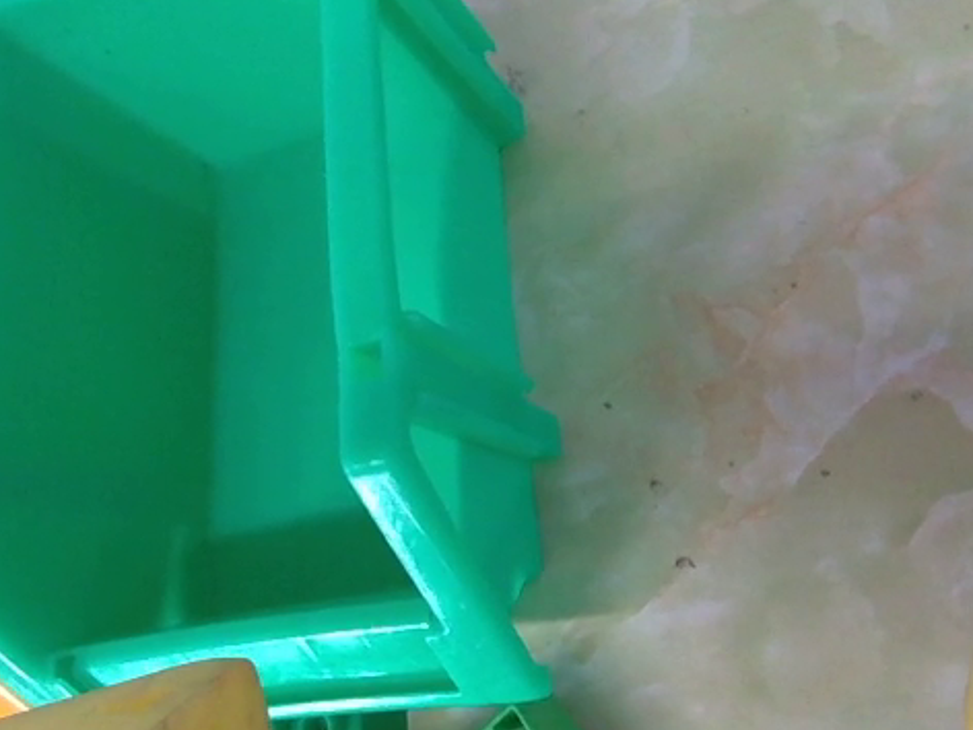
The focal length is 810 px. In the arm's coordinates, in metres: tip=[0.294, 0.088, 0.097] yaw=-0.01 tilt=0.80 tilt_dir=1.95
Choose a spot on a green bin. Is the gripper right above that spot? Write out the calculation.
Green bin: at (238, 425)
Spot straight below the gripper: (765, 654)
Gap right in the picture ≈ -0.147 m
Gap up in the picture ≈ 0.065 m
Picture right, in the arm's axes = (cos(yaw), sin(yaw)) = (cos(-0.01), sin(-0.01)) = (1.000, -0.010)
Picture up, in the arm's axes = (-sin(yaw), cos(yaw)) = (0.010, 1.000)
Move = gap right × picture right + gap up × picture up = -0.147 × (1.000, -0.010) + 0.065 × (0.010, 1.000) = (-0.146, 0.066) m
New position = tip + move = (0.294, 0.088) + (-0.146, 0.066) = (0.148, 0.154) m
Distance to move = √((-0.146)² + 0.066²) = 0.160 m
Lined up (within 0.02 m)? 0.160 ≥ 0.02, so no
